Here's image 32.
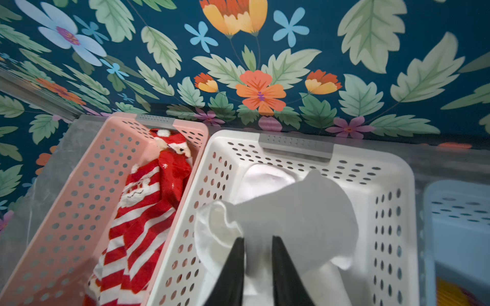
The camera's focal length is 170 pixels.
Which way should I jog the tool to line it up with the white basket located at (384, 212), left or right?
Right.
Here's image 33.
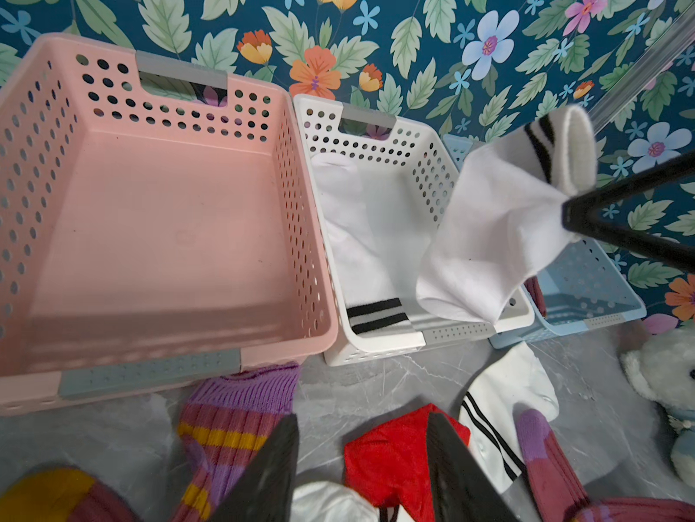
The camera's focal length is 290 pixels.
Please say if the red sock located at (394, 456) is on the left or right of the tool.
Right.
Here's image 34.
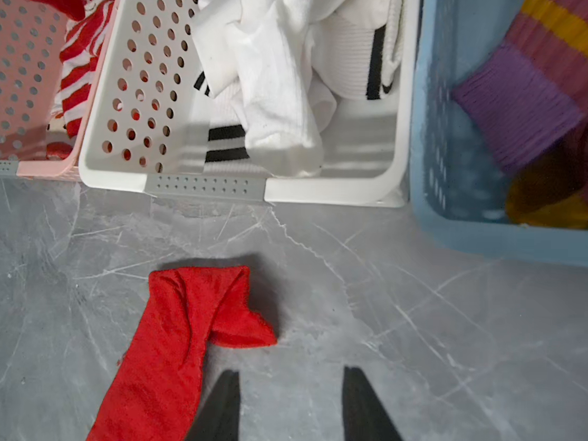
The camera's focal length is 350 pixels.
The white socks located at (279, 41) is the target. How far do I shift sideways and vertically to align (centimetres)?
0.2 centimeters left, then 6.7 centimeters up.
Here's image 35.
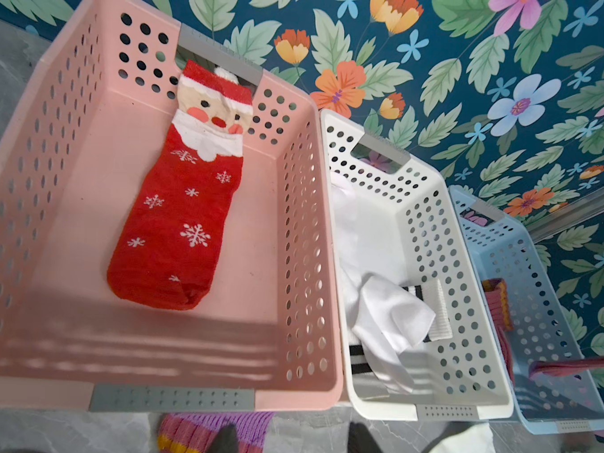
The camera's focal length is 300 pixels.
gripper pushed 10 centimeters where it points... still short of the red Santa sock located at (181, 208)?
Yep.
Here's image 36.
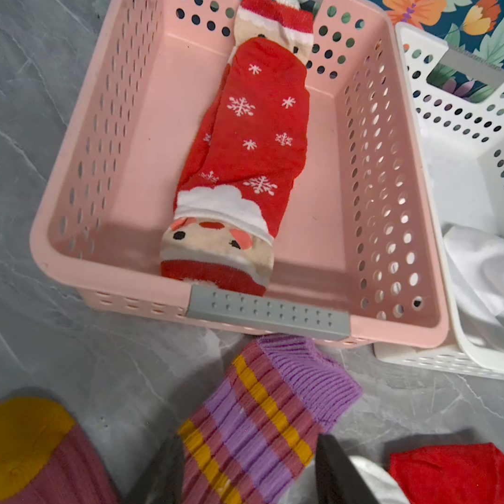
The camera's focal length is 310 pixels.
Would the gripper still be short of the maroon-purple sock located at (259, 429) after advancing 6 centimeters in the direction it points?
Yep.
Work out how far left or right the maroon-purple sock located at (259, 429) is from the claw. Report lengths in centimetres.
0.3 centimeters right.
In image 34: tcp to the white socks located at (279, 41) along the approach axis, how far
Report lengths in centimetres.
14.4 centimeters.
